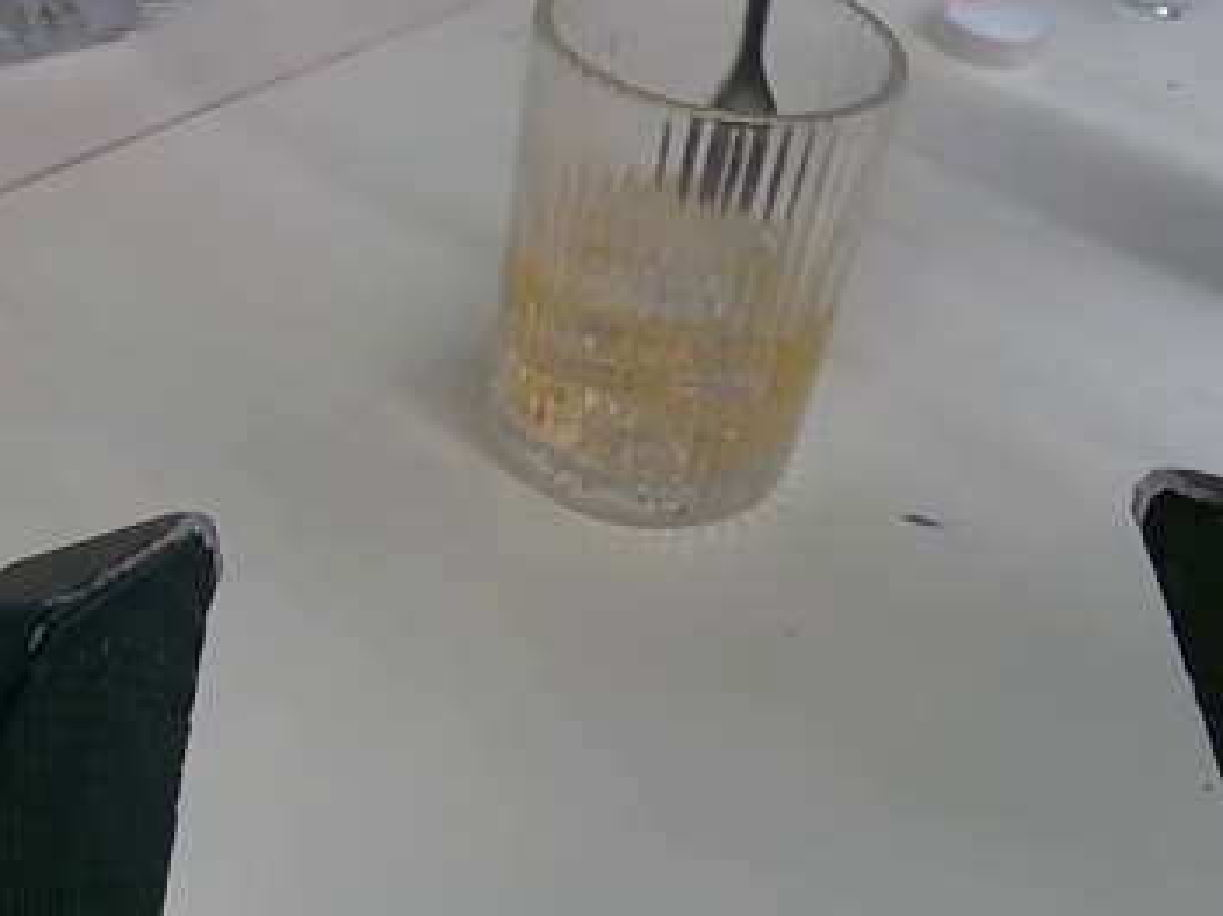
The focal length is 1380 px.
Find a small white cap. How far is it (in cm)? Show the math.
Location: (984, 29)
Endpoints: (940, 9), (1038, 53)
Apparent span = √((1038 − 940)² + (53 − 9)²) = 107 px
Physical span ≈ 3.7 cm
Depth = focal length × physical span / apparent span = 1380 × 3.7 / 107 = 47.7 cm
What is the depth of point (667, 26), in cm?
27.4
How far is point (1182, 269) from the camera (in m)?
0.38
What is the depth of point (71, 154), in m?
0.37
